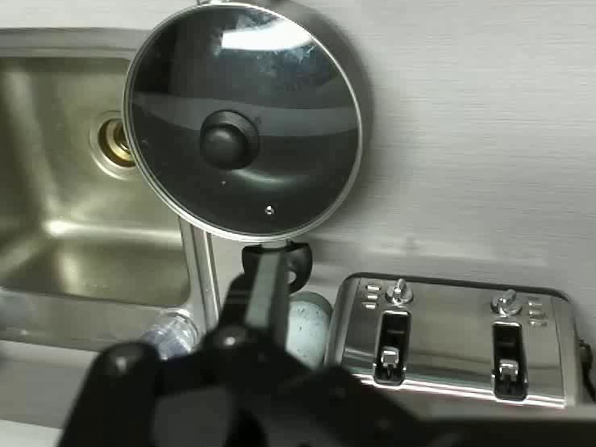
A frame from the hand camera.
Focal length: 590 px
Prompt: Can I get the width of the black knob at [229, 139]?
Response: 53 millimeters

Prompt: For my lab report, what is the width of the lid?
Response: 238 millimeters

